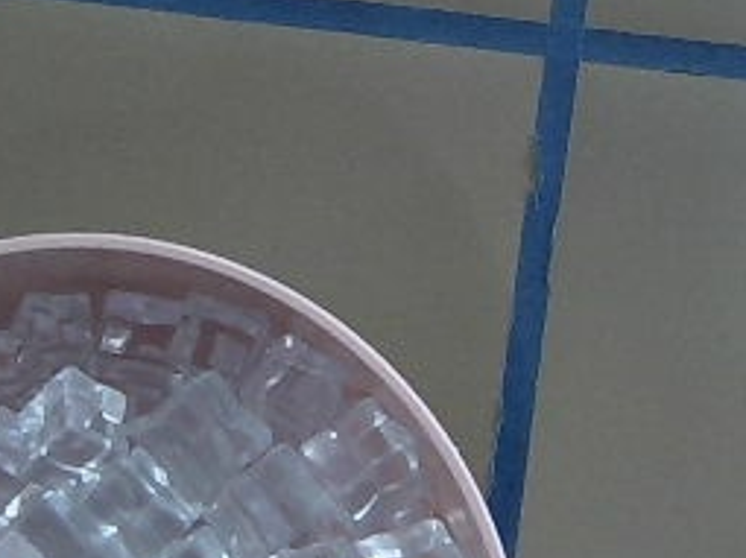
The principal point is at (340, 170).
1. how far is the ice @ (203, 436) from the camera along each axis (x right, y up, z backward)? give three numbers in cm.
[-3.4, -6.6, -33.7]
